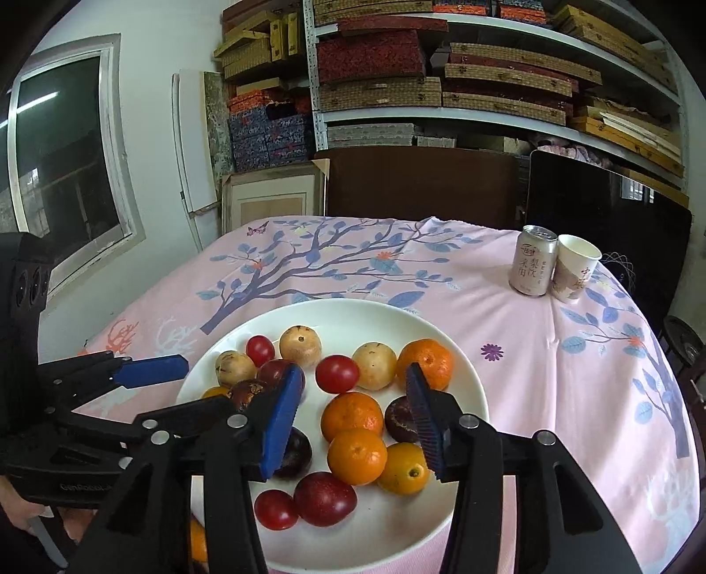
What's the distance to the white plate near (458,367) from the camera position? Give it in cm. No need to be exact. 21
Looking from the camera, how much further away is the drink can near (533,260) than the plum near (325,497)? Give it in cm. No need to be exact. 18
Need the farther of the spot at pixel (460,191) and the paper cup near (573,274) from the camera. spot at pixel (460,191)
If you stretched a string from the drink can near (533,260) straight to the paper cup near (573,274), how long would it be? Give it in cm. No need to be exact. 7
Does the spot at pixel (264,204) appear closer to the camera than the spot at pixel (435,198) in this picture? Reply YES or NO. NO
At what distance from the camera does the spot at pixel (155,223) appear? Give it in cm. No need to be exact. 104
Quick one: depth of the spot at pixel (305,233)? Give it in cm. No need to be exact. 56
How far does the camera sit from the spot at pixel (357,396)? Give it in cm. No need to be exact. 18
